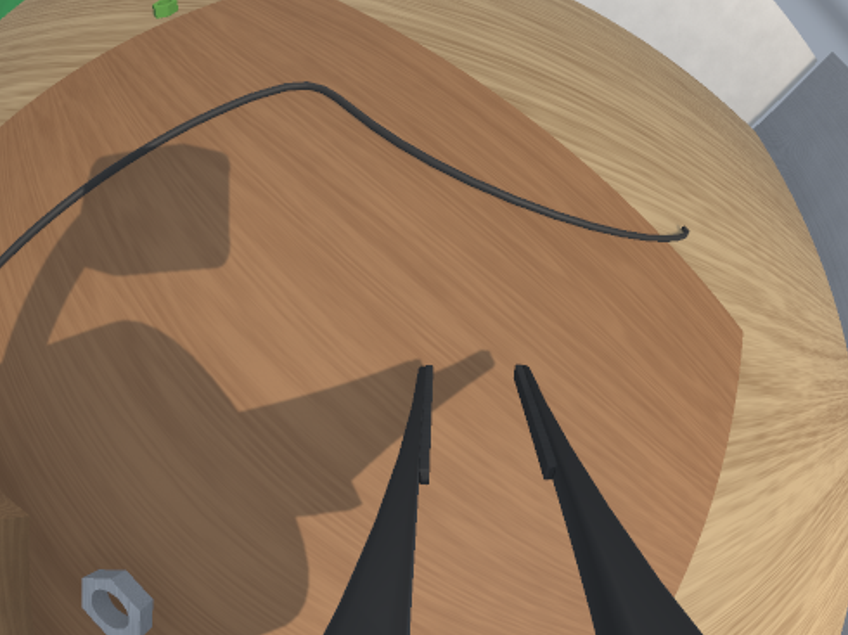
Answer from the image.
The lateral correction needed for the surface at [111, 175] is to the left.
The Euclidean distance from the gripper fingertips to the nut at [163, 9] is 27.1 cm.
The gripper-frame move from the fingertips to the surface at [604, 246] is 6.6 cm right, 2.3 cm up and 6.3 cm forward.
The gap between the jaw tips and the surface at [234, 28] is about 21.7 cm.
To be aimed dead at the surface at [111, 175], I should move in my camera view up.
